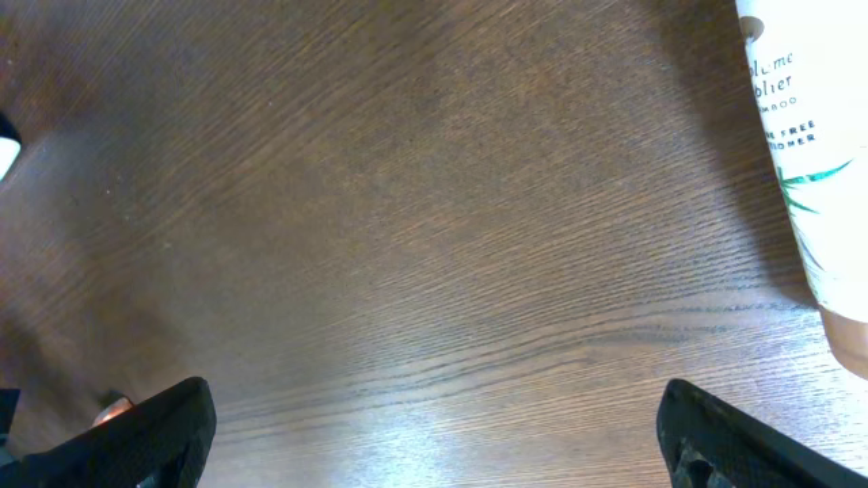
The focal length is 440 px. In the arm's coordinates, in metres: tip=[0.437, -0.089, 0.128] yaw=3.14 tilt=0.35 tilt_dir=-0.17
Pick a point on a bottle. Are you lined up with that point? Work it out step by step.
Bottle: pixel (806, 34)
Spot straight below the gripper: (525, 220)
Error right in the image ≈ 0.077 m
Error up in the image ≈ 0.077 m
Image right, in the arm's axes = (cos(yaw), sin(yaw)) = (cos(3.14), sin(3.14)) = (-1.000, 0.002)
Image up, in the arm's axes = (-sin(yaw), cos(yaw)) = (-0.002, -1.000)
Move = error right × image right + error up × image up = 0.077 × (-1.000, 0.002) + 0.077 × (-0.002, -1.000) = (-0.077, -0.077) m
Target = tip + move = (0.437, -0.089) + (-0.077, -0.077) = (0.360, -0.166) m
Length of the move = √((-0.077)² + (-0.077)²) = 0.109 m
Lined up (within 0.02 m)? 0.109 ≥ 0.02, so no
